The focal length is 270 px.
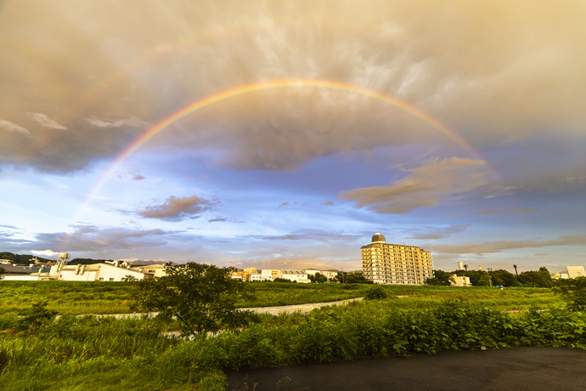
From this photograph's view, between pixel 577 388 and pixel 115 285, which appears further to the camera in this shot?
pixel 115 285

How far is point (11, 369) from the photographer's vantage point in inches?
252

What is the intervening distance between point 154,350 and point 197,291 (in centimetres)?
201

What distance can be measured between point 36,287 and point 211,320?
5245 cm

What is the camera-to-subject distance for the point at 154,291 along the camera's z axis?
9344 mm

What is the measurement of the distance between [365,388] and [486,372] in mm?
3866

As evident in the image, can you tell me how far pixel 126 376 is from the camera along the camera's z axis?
6078 millimetres

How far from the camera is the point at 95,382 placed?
5.68 metres

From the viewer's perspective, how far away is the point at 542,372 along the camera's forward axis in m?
7.51

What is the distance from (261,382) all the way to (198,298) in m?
3.92

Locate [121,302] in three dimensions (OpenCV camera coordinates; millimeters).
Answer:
(-18361, 11380, 29062)

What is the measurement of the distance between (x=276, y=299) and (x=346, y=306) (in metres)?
11.5

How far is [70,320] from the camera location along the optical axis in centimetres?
1108

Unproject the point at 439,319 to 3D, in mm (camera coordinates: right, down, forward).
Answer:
(5512, 4649, 10242)

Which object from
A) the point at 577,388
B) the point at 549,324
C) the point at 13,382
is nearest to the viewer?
the point at 13,382

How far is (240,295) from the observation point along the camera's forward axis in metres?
10.8

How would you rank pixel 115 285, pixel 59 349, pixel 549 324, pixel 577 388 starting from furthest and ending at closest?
pixel 115 285
pixel 549 324
pixel 59 349
pixel 577 388

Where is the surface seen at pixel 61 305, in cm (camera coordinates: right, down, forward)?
(-2131, 1013, 2506)

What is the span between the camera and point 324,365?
769cm

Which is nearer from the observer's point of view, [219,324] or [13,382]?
[13,382]

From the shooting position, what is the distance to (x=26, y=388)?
5.20 metres

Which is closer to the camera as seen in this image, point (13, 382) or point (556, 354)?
point (13, 382)

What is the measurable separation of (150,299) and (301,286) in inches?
2658
